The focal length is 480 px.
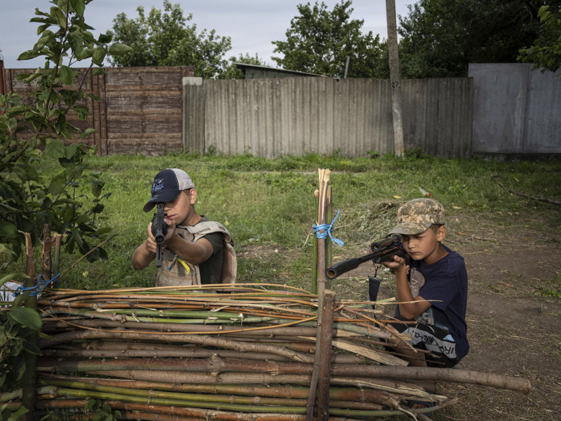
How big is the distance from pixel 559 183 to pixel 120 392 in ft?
31.0

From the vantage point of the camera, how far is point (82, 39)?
2.12 meters

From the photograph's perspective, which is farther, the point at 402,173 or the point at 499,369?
the point at 402,173

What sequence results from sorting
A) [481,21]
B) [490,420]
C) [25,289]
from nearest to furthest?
[25,289], [490,420], [481,21]

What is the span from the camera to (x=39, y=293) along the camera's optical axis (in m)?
2.16

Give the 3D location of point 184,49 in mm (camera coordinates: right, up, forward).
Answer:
(-5261, 8841, 26266)

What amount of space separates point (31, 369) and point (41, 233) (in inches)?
26.1

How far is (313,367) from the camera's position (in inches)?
83.7

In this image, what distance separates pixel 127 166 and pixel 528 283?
814cm

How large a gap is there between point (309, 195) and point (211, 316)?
600 centimetres

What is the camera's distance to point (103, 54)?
7.21 ft

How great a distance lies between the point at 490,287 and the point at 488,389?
1.96 metres

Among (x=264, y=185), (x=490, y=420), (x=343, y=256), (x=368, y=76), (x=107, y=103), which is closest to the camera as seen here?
(x=490, y=420)

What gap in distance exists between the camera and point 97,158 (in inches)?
446

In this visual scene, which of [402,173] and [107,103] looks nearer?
[402,173]

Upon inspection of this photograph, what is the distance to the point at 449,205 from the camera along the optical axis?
778cm

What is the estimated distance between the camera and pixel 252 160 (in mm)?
11221

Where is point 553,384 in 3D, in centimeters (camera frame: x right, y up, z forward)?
(182, -116, 326)

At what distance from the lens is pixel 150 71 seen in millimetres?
11899

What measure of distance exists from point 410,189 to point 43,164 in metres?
6.55

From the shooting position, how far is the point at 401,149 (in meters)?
11.4

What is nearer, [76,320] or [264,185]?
[76,320]

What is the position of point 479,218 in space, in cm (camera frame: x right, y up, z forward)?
(298, -12, 731)
